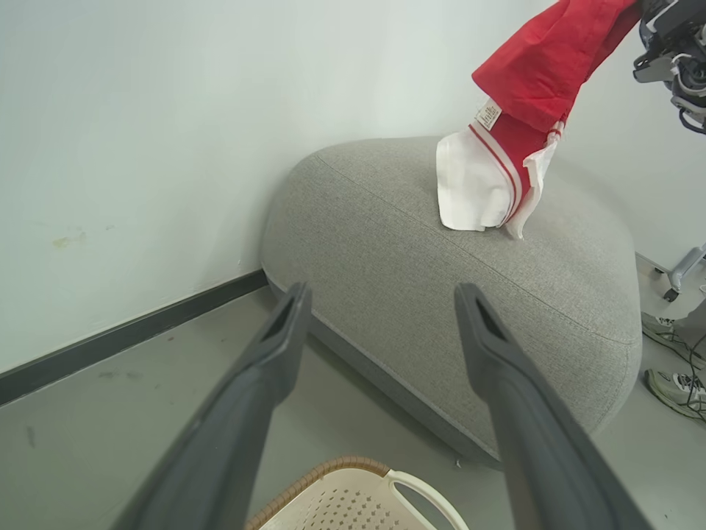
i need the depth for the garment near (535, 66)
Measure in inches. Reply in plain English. The garment near (535, 66) is at a depth of 14.4 in.
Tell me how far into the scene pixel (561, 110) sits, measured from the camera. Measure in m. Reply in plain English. The depth of pixel (561, 110) is 0.374 m.
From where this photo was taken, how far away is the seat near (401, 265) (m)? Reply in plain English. In this image, the depth of the seat near (401, 265) is roughly 0.466 m.
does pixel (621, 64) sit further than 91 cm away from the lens yep
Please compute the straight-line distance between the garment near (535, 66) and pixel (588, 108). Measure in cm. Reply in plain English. Measured in 3D, the distance from the garment near (535, 66) to pixel (588, 108) is 165.4 cm.
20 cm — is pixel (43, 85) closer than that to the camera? nope
